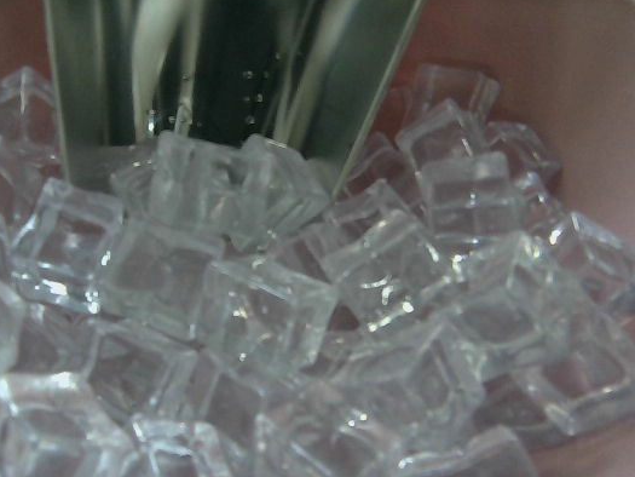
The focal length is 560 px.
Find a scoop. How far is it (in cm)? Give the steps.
Position in the image: (219, 49)
Edges: (52, 74), (392, 74)
Size in the image = 392 − 52 = 340 px
Actual size ≈ 9.8 cm
Depth = focal length × actual size / size in the image = 560 × 9.8 / 340 = 16.1 cm
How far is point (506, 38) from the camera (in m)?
0.181
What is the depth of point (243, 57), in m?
0.161
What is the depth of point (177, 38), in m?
0.154
